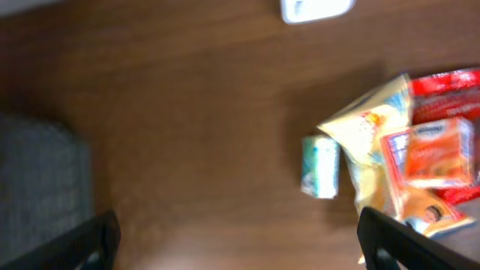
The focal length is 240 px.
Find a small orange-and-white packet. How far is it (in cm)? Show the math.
Pixel: (439, 165)
Opposite edges: (439, 121), (439, 188)
Span in the image = 188 − 121 = 67 px
True span ≈ 7.5 cm
Distance = focal length × true span ÷ span in the image = 240 × 7.5 ÷ 67 = 26.9 cm
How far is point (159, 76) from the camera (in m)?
0.405
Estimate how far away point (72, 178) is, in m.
0.381
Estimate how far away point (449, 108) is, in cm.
28.5
